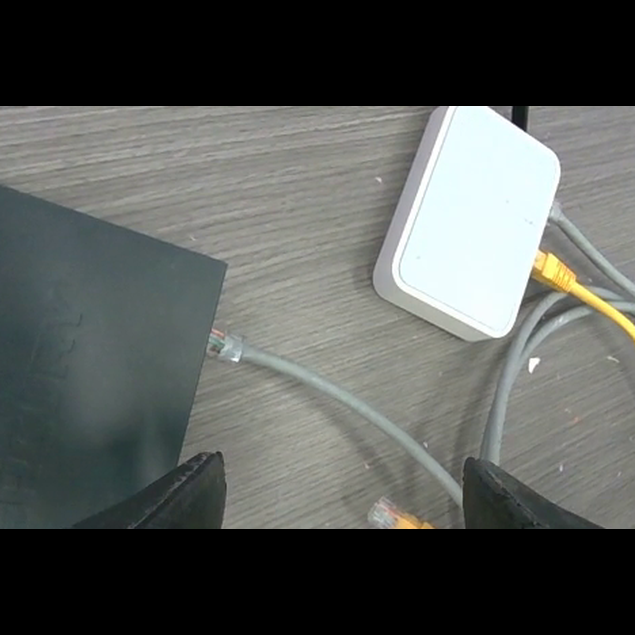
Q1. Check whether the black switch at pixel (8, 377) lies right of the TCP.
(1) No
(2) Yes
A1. (1) No

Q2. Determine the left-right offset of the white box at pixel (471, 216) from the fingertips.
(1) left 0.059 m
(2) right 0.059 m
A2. (2) right 0.059 m

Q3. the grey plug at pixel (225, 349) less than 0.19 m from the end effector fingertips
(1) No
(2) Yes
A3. (2) Yes

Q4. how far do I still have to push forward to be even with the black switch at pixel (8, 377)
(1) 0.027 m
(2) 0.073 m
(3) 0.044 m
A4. (3) 0.044 m

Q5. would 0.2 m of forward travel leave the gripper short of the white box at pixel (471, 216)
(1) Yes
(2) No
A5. (2) No

